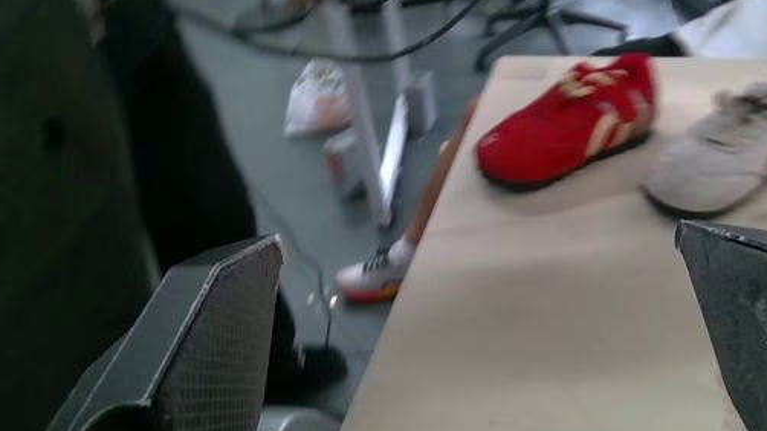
Is a leftward sweep from the image centre the one that risks meeting the red shoe? no
Of the left or right border of the picture, which does the red shoe sit away from? left
